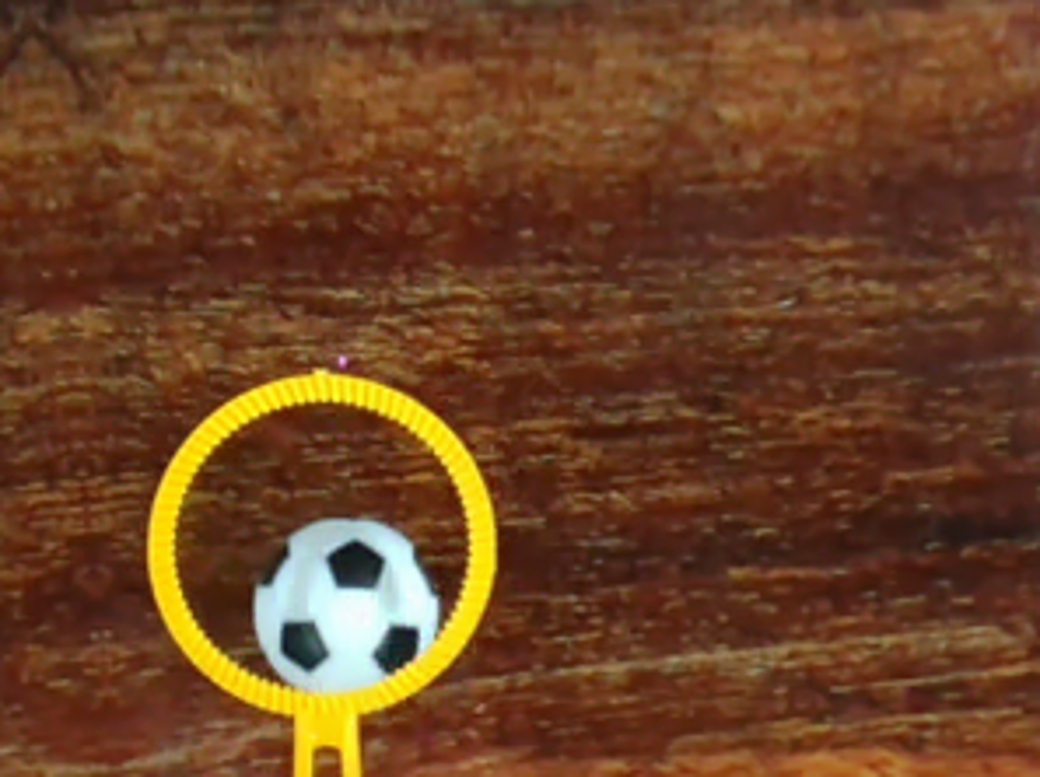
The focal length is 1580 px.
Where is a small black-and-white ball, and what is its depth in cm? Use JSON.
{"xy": [348, 603], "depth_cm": 28.7}
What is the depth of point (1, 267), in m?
0.316
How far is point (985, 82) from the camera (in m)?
0.323
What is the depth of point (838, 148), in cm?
32.2
